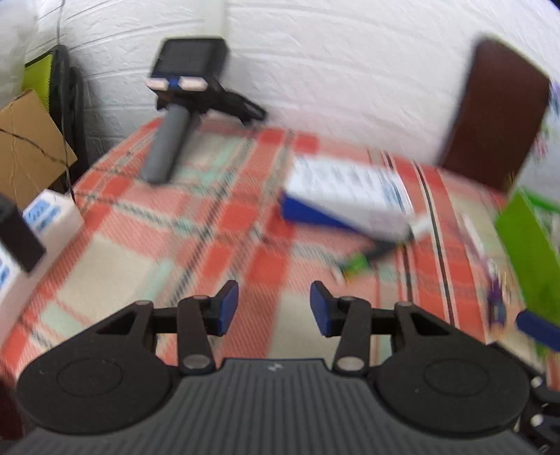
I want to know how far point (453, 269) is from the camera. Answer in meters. about 0.218 meters
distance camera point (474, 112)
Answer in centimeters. about 28.0 centimeters
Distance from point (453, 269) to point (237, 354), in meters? about 0.219 meters
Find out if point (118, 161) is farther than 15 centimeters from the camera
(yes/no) yes
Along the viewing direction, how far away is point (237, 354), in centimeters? about 15.6 centimeters
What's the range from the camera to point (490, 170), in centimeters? about 32.6 centimeters
